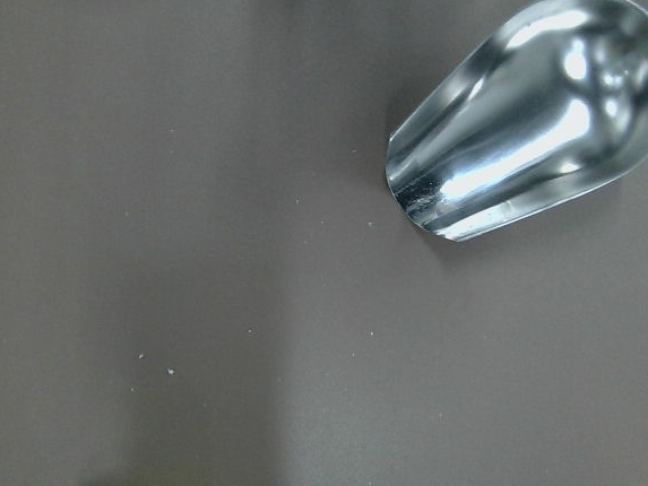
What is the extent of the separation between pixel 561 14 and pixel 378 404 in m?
0.237

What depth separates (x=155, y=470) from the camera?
30.4cm

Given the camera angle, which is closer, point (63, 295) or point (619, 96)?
point (619, 96)

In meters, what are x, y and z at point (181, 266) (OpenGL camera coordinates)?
(-0.083, -0.013, -0.302)

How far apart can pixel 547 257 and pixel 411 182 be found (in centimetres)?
9.2

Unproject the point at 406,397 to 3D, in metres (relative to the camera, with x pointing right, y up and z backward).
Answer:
(0.048, -0.090, -0.305)

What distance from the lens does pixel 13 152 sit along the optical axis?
0.300 m

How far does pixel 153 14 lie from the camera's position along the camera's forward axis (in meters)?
0.299

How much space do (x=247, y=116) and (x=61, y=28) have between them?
11.9cm

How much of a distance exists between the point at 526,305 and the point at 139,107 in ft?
0.826

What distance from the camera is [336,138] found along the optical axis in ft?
0.988

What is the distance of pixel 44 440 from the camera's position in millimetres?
304

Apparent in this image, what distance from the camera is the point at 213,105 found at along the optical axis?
30.0cm

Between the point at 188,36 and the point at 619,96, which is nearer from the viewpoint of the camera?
the point at 619,96

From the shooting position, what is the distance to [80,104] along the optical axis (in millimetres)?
300

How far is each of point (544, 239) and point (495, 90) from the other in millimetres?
90

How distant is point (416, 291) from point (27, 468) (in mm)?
249

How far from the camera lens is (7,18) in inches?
11.75

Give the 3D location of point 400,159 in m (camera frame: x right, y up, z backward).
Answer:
(0.044, 0.047, -0.297)

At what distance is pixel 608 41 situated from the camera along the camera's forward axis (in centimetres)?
27.6
